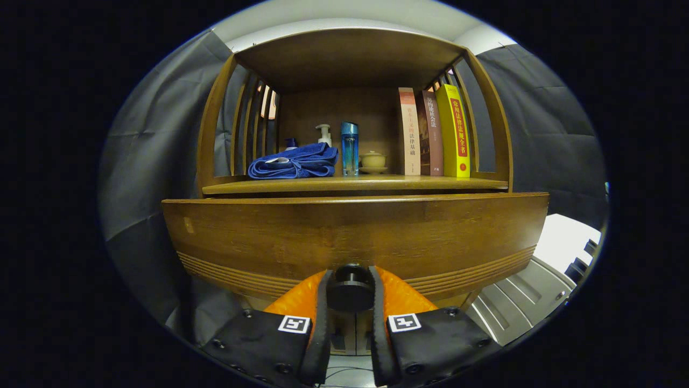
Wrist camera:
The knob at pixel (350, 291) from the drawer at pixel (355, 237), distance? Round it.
approx. 6 centimetres
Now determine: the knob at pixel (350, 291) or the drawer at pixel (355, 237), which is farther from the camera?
the drawer
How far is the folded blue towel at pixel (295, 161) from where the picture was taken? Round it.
approx. 34 centimetres
